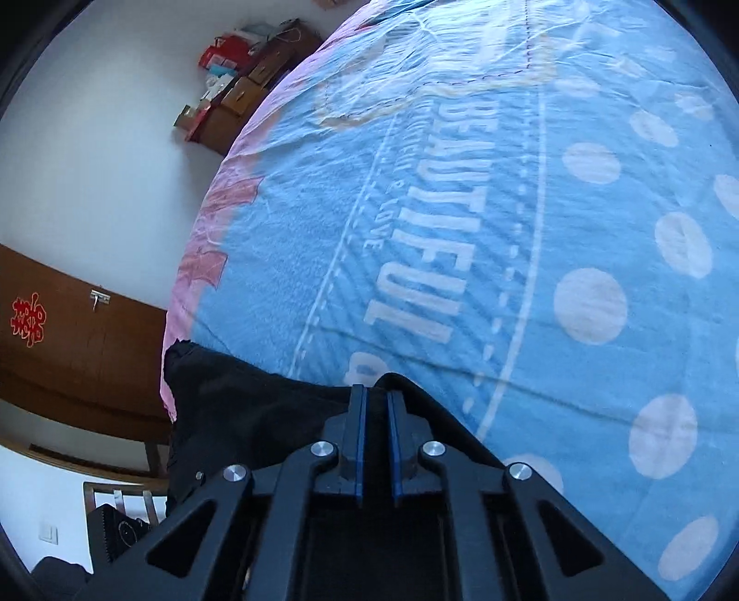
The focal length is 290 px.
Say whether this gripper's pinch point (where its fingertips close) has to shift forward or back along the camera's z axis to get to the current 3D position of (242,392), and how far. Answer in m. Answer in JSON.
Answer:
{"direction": "forward", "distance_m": 0.052}

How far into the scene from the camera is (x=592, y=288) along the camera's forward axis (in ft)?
0.264

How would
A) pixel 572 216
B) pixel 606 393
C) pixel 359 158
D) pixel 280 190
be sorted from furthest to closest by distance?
pixel 280 190 → pixel 359 158 → pixel 572 216 → pixel 606 393

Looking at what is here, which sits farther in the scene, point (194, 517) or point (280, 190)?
point (280, 190)

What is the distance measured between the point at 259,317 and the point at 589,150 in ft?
0.817

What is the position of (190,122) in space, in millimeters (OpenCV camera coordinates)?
(-1246, -1335, 1282)

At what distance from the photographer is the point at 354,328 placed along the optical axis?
0.148 m

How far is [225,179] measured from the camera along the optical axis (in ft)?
1.278

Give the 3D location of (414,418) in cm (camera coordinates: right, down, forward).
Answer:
(1.5, 3.6, 9.8)

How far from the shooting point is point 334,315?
0.161 meters

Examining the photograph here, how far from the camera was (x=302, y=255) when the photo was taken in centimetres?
20.4

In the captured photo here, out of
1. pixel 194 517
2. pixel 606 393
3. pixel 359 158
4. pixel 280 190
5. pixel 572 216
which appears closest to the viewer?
pixel 194 517

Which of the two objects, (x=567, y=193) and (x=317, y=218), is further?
(x=317, y=218)

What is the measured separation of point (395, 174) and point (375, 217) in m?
0.033

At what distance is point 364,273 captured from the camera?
0.507ft

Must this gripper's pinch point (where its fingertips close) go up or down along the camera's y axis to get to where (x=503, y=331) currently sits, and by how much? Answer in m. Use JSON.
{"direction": "up", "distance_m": 0.032}

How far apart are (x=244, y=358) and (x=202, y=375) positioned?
0.161ft

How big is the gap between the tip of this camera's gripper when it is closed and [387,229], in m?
0.089

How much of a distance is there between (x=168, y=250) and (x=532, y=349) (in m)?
2.096

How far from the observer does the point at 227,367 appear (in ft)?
0.670

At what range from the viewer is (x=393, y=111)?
186 millimetres

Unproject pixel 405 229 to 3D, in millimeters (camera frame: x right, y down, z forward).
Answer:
(17, -47, 144)

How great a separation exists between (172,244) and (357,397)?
2.053 m

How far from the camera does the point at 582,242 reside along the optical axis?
8.6 cm

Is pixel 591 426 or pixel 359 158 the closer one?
pixel 591 426

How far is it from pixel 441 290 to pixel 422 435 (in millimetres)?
63

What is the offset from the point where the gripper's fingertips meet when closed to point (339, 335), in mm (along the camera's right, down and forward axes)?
(-19, -27, 24)
